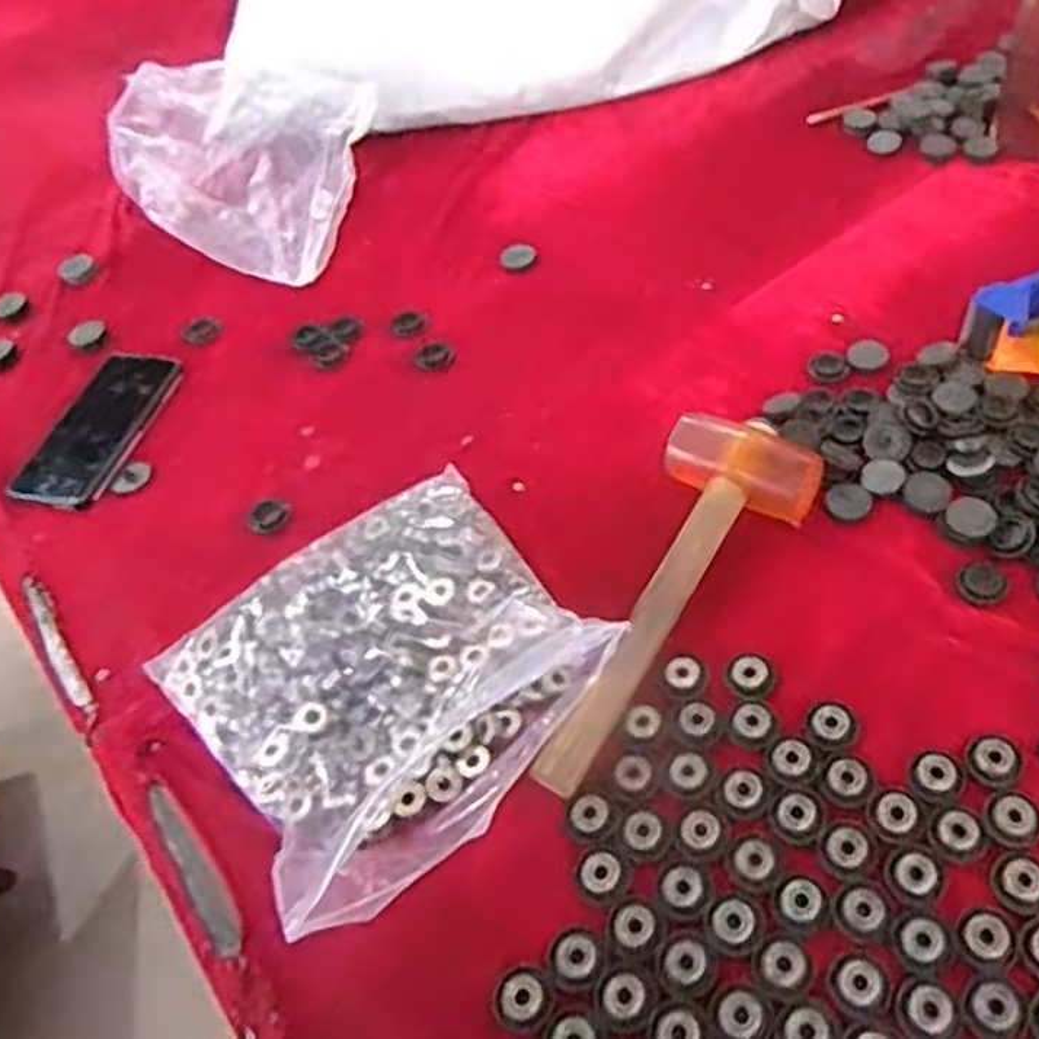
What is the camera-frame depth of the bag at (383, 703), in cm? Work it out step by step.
Edge pixels: (272, 893), (625, 626)
Real size across the view ~ 28.5 cm
Apparent size = sqrt((625 - 272)**2 + (893 - 626)**2) = 443 px
Focal length ~ 940 px
Distance from the camera = focal length * real size / apparent size = 940 * 28.5 / 443 = 60.5 cm
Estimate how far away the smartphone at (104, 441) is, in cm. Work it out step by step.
Edge pixels: (157, 356), (42, 505)
Real size across the view ~ 16.1 cm
Apparent size = sqrt((157 - 42)**2 + (505 - 356)**2) = 188 px
Distance from the camera = focal length * real size / apparent size = 940 * 16.1 / 188 = 80.5 cm
